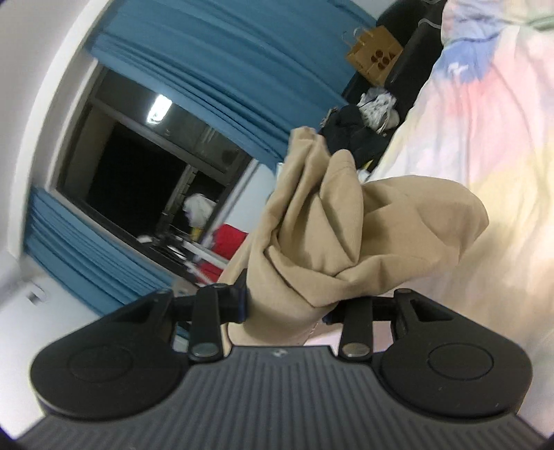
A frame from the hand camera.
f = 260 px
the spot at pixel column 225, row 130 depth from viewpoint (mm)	1415
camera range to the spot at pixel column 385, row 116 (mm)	951
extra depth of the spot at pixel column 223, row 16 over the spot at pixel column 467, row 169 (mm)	904
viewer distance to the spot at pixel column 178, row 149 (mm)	1697
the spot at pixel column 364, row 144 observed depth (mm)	945
